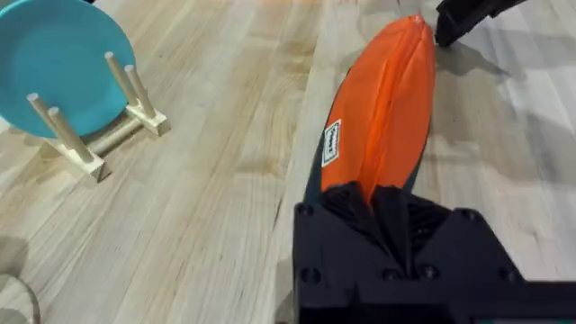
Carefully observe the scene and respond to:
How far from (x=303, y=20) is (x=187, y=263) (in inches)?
13.68

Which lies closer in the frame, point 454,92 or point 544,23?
point 454,92

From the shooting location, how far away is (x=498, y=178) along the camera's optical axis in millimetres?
299

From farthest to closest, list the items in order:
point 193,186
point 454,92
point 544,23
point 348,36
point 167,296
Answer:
1. point 544,23
2. point 348,36
3. point 454,92
4. point 193,186
5. point 167,296

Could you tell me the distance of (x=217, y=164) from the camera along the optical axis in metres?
0.298

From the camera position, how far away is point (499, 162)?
0.310 meters

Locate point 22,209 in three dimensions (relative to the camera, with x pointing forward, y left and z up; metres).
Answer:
(0.265, 0.213, -0.036)

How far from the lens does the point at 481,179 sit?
29.8 cm

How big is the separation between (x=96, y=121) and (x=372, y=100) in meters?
0.244

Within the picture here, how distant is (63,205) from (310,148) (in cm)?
21.6

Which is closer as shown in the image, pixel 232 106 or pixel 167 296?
pixel 167 296

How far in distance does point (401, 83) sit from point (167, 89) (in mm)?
246

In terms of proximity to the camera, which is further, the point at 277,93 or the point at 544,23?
the point at 544,23

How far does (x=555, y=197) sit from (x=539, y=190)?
13 mm

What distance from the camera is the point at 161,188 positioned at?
0.281 m

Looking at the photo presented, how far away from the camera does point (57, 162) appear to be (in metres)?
0.293

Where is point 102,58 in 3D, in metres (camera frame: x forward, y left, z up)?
(0.281, 0.157, 0.092)

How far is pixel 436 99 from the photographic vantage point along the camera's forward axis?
359 millimetres

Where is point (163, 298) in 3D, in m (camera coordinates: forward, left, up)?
(0.229, 0.085, -0.093)

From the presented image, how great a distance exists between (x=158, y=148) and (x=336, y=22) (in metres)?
0.290

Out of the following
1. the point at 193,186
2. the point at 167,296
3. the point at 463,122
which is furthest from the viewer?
the point at 463,122

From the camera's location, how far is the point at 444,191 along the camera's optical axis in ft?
0.949

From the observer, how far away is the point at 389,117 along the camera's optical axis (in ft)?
0.703
